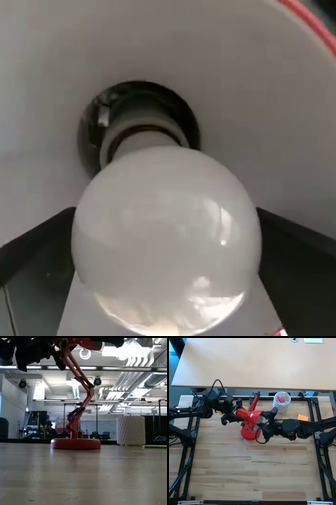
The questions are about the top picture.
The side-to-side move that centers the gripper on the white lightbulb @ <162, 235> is 0.004 m to the left.
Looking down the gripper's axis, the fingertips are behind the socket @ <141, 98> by 0.023 m.
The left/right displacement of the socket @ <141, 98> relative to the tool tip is 0.009 m to the left.
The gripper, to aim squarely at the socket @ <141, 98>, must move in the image up.
